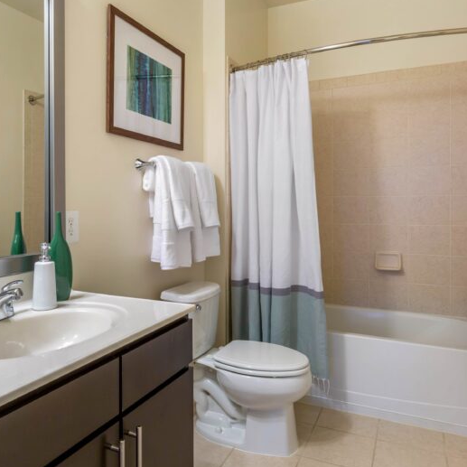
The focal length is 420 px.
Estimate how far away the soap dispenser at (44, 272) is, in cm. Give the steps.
Opposite edges: (44, 242), (44, 311)
True size ≈ 19.7 cm
Size in pixels = 311 − 242 = 69 px
Depth = focal length × true size / size in pixels = 420 × 19.7 / 69 = 119.9 cm
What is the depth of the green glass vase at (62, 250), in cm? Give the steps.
Opposite edges: (54, 214), (69, 298)
True size ≈ 26.7 cm
Size in pixels = √((69 − 54)² + (298 − 214)²) = 85 px
Depth = focal length × true size / size in pixels = 420 × 26.7 / 85 = 131.9 cm
